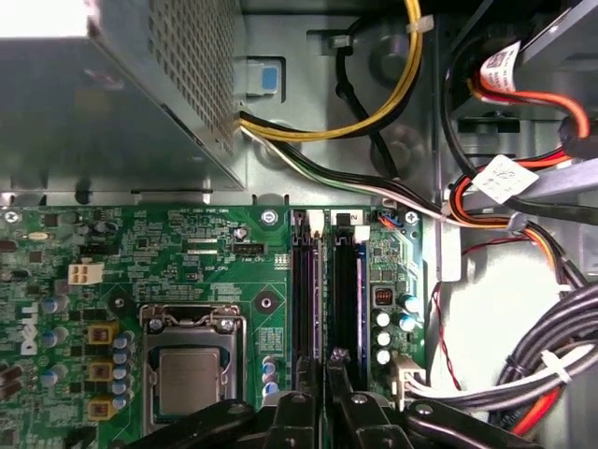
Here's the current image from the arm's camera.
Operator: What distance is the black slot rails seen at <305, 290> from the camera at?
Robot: 18.6cm.
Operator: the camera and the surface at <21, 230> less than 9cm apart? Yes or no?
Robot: No.
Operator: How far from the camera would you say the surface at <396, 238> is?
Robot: 19.1cm.
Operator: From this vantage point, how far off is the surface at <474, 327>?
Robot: 20.4cm.
